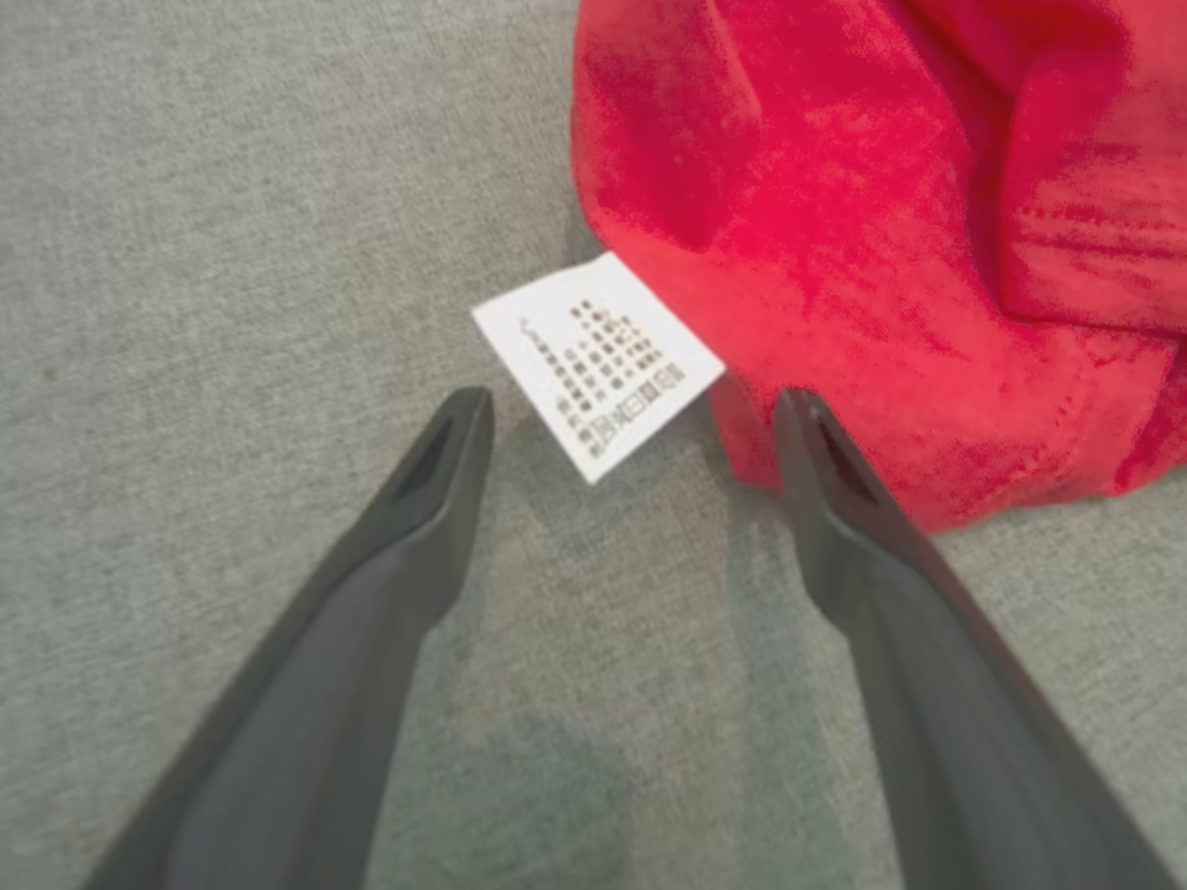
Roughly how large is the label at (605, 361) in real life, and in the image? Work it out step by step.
True size ~ 2.8 cm
Opposite edges: (537, 279), (661, 430)
Apparent size = sqrt((661 - 537)**2 + (430 - 279)**2) = 195 px
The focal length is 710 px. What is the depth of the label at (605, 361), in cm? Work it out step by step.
Distance from the camera = focal length * true size / apparent size = 710 * 2.8 / 195 = 10.2 cm
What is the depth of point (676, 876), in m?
0.101
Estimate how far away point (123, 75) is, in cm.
15.3
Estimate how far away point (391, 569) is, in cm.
7.3
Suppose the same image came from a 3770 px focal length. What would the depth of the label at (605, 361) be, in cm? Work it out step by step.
Distance from the camera = focal length * true size / apparent size = 3770 * 2.8 / 195 = 54.1 cm
